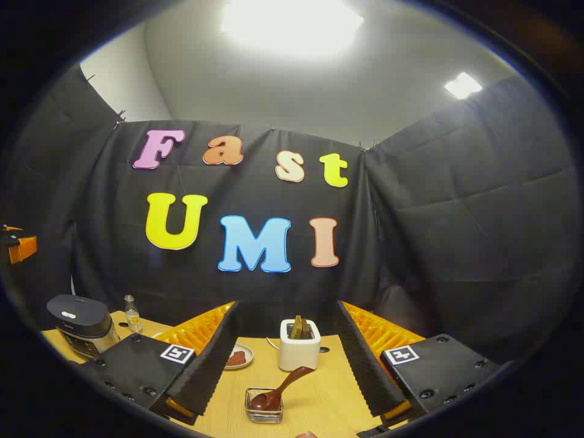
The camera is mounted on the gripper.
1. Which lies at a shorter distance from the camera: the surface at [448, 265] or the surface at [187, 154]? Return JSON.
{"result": "surface at [448, 265]"}
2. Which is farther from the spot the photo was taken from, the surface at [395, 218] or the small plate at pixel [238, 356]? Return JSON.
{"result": "surface at [395, 218]"}
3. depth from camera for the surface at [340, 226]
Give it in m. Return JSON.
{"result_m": 1.118}
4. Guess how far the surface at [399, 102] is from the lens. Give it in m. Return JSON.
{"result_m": 1.585}
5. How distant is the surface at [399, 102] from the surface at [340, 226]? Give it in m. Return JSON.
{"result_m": 1.888}
